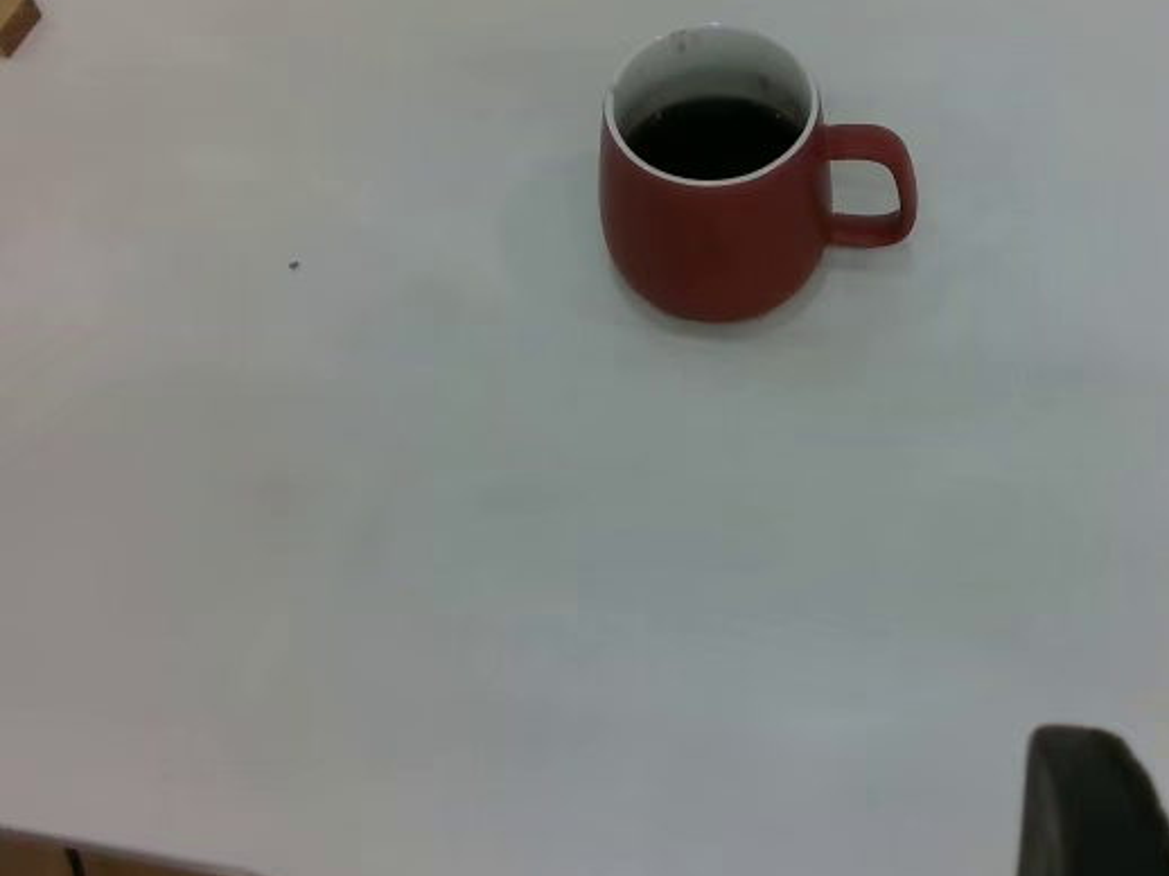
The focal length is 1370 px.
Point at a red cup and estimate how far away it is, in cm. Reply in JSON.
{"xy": [705, 240], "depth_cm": 51.5}
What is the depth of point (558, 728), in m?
0.488
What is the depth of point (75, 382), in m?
0.556
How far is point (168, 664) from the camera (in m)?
0.499
